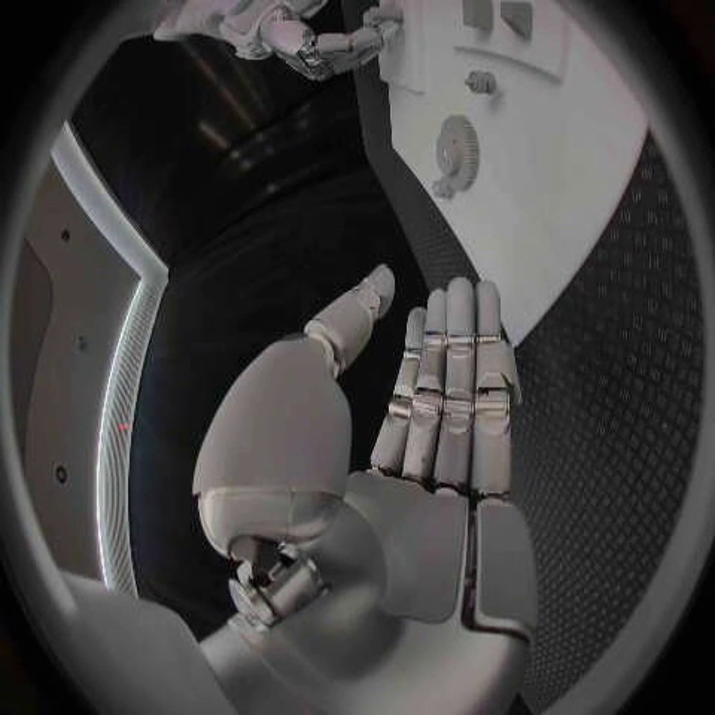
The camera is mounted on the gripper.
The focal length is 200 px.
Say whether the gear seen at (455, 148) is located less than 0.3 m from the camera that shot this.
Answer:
Yes
